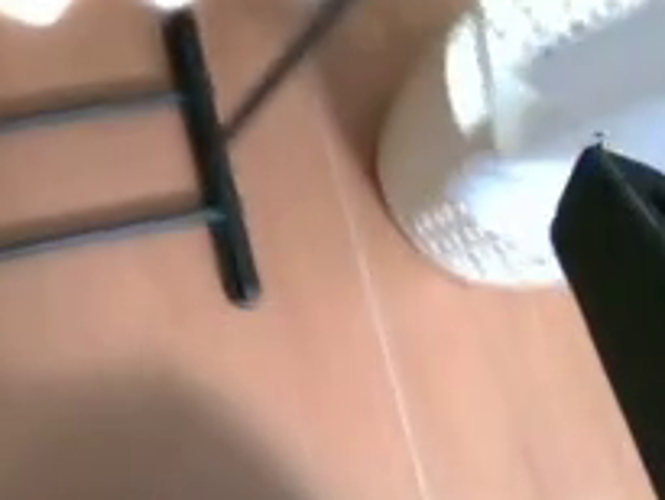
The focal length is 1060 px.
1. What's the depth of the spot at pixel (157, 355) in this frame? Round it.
Close to 1.3 metres.
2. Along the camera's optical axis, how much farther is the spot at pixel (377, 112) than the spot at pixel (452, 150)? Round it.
0.3 metres more distance.
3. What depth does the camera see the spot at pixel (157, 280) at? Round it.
1.3 metres, roughly.
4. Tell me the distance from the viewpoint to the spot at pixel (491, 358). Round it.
Estimated at 1.5 metres.
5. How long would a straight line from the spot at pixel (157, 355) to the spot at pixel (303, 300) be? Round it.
About 0.2 metres apart.
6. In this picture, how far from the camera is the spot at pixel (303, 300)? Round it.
Depth: 1.4 metres.
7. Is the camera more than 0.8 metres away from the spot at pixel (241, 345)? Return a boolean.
true
